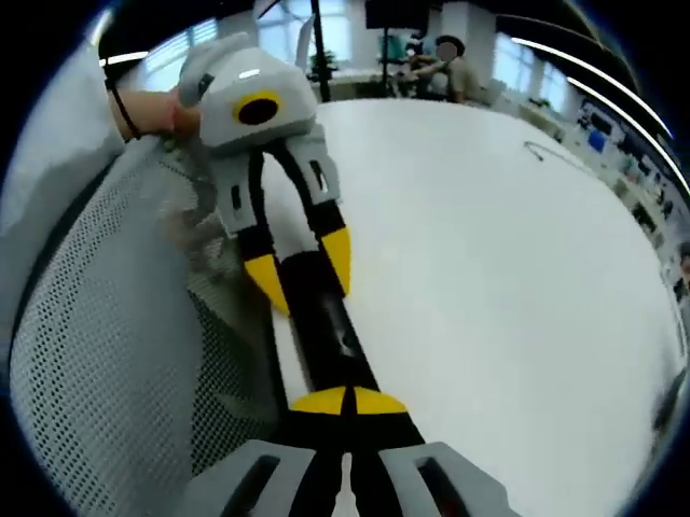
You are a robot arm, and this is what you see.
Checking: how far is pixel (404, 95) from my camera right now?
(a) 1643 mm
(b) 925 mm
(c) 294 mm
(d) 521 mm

a

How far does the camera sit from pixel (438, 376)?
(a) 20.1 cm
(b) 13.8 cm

b

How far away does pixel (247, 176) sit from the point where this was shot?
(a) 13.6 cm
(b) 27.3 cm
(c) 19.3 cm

a

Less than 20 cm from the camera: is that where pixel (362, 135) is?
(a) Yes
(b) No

b

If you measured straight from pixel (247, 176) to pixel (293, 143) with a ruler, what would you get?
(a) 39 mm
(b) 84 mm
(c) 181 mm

a

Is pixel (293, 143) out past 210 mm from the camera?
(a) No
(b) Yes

a

